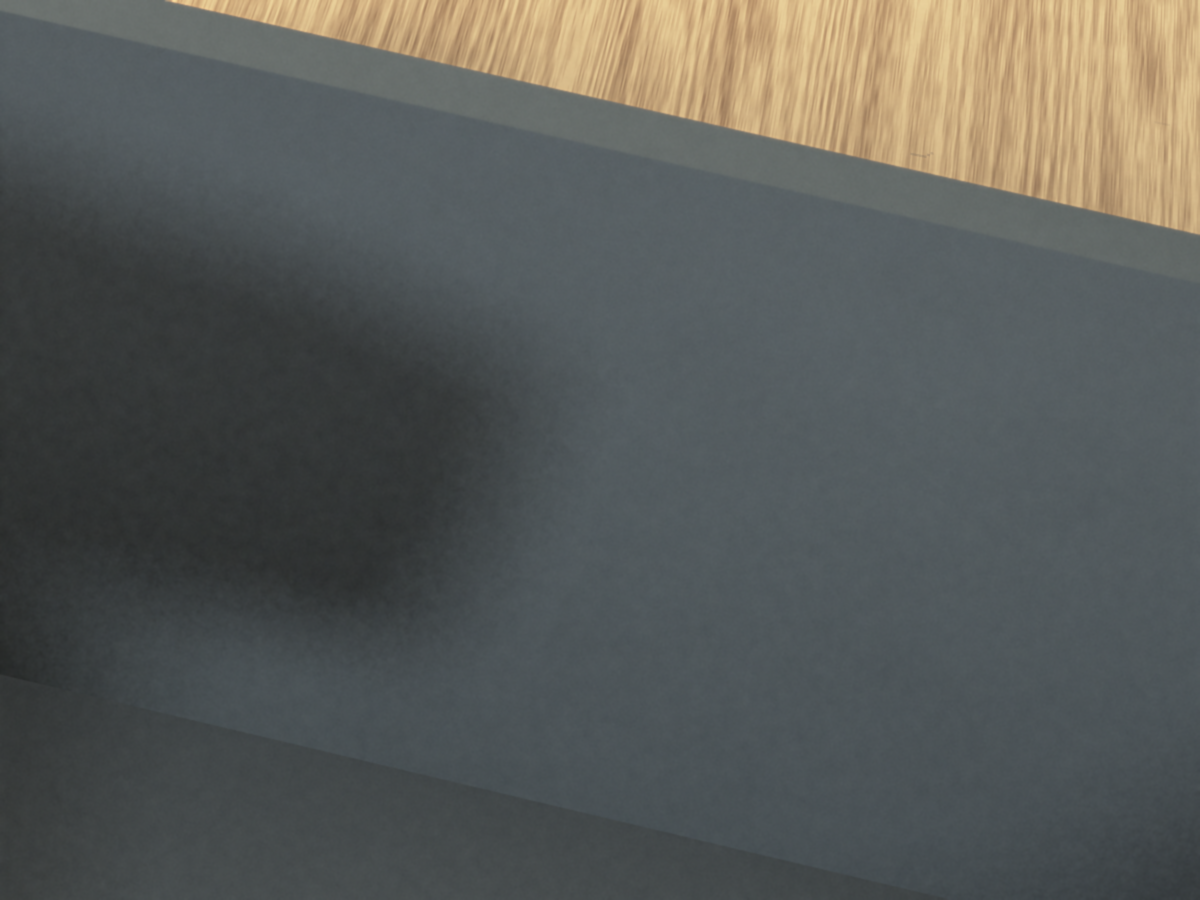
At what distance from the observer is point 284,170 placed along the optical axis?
32.2cm

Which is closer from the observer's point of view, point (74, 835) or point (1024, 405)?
point (1024, 405)

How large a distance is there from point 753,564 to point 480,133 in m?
0.092

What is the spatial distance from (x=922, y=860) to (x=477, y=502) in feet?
0.374

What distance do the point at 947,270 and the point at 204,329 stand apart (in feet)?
0.359

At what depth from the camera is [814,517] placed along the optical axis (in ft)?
1.171

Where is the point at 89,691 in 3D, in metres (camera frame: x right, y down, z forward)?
(-0.092, 0.044, 0.440)

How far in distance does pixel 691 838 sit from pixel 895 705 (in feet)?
0.206

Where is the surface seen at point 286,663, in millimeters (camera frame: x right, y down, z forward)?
(-54, 37, 419)

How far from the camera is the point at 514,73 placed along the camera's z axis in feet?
1.817

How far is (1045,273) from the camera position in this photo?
1.011ft

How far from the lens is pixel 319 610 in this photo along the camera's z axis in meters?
0.404

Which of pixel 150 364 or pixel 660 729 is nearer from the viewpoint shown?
pixel 150 364

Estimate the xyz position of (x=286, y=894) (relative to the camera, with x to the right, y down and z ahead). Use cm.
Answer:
(-5.4, 7.7, 42.2)

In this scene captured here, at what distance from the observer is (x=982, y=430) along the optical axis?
334 mm

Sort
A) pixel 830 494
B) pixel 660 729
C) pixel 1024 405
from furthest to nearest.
pixel 660 729 → pixel 830 494 → pixel 1024 405

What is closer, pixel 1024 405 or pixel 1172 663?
pixel 1024 405

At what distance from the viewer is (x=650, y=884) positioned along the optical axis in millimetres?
431

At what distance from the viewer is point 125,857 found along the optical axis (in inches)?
16.66

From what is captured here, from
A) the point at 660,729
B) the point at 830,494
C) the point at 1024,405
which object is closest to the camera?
the point at 1024,405

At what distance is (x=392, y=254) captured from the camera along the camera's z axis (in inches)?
13.01

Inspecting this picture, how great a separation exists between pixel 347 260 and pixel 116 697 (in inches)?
5.46
